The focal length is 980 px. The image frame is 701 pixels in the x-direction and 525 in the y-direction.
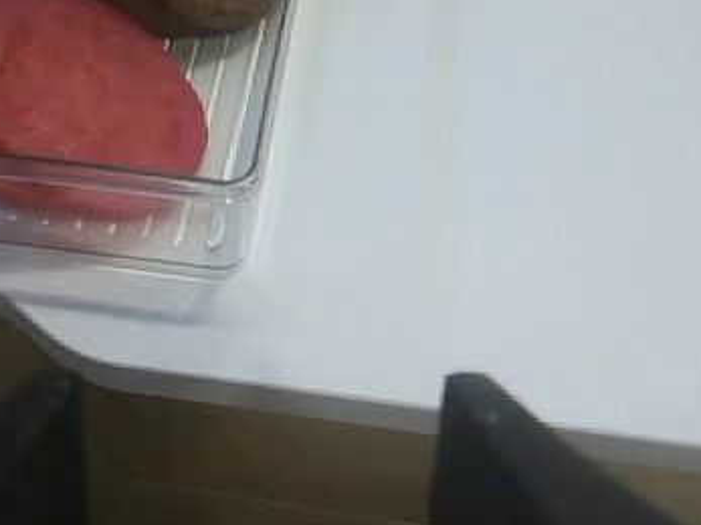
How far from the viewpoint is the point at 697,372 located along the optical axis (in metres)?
0.306

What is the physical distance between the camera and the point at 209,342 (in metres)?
0.300

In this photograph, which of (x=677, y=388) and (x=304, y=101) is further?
(x=304, y=101)

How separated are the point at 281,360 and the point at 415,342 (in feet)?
0.136

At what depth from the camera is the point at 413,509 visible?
1.115 m

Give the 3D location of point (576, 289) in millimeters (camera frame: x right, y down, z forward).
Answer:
(71, 9, 320)

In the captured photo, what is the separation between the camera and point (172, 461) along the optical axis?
3.684ft

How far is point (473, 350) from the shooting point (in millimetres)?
305

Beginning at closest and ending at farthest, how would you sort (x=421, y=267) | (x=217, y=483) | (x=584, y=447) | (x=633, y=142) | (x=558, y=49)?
(x=584, y=447) → (x=421, y=267) → (x=633, y=142) → (x=558, y=49) → (x=217, y=483)

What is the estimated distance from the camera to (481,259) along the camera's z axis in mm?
324

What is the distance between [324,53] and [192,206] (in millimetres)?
87

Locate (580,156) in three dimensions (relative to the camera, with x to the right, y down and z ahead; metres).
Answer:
(0.079, -0.037, 0.351)

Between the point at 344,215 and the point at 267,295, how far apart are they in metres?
0.041

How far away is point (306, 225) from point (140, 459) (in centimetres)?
86.0

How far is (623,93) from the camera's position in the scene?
0.368m

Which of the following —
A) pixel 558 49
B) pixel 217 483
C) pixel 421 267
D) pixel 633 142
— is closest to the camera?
pixel 421 267

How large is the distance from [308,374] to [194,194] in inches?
2.57

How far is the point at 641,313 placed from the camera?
31.6cm

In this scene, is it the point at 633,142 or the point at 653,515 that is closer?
the point at 653,515

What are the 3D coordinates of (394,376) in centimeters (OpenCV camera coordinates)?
(1.3, 3.4, 29.8)

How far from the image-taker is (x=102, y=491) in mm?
1096

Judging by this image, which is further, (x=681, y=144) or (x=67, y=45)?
(x=681, y=144)

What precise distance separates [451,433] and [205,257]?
0.696 feet
